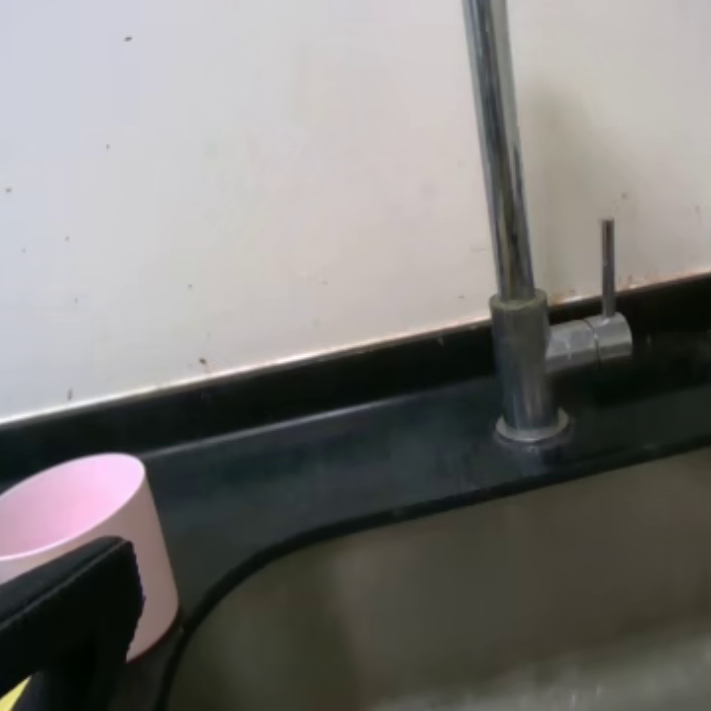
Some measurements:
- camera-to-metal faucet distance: 42.1 centimetres
